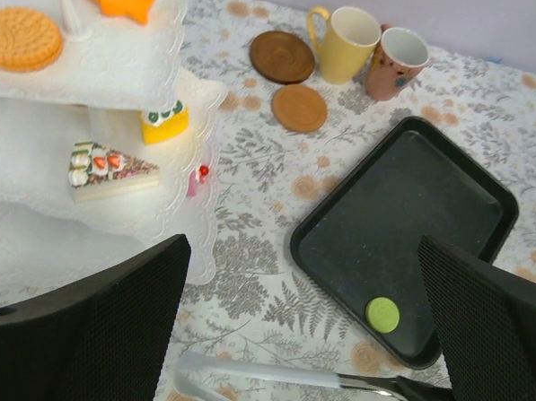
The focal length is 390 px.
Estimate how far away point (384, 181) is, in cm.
59.8
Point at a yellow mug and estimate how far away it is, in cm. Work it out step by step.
Location: (353, 28)
Edge pixels: (338, 8), (356, 71)
Apparent span = sqrt((356 - 338)^2 + (71 - 8)^2) = 66 px
True span: about 9.8 cm
Depth = focal length * true span / apparent span = 390 * 9.8 / 66 = 57.9 cm
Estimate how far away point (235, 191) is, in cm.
52.6
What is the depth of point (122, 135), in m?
0.362
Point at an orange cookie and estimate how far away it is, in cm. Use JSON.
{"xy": [17, 39], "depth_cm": 23.9}
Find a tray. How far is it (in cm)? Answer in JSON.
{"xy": [417, 192], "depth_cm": 60.7}
